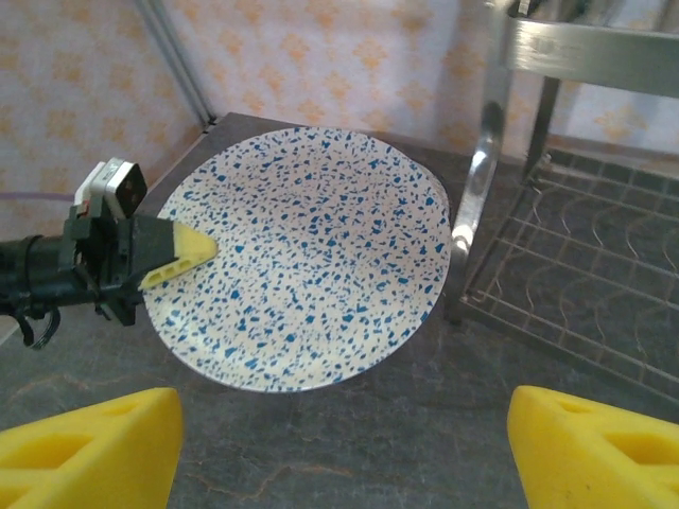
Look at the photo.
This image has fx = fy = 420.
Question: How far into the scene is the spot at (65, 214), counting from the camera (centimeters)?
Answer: approx. 73.1 centimeters

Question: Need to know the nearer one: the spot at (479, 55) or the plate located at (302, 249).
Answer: the plate located at (302, 249)

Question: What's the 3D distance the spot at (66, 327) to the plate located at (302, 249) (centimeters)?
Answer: approx. 49.6 centimeters

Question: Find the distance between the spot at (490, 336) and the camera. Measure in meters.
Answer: approx. 0.498 meters

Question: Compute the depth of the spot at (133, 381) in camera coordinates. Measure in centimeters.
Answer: approx. 55.1 centimeters

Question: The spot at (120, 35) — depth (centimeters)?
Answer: approx. 72.7 centimeters

